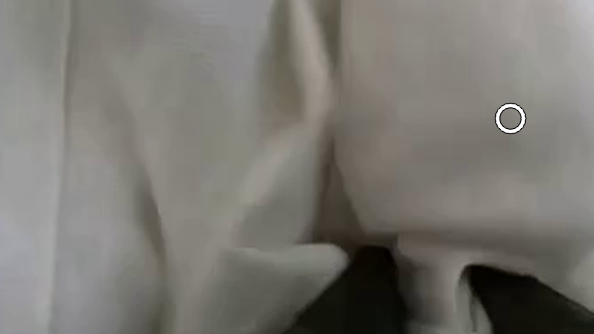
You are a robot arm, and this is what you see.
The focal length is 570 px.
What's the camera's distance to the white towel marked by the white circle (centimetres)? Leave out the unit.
9.7

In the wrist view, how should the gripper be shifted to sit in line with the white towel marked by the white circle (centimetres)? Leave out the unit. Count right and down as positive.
(1.3, -3.0)

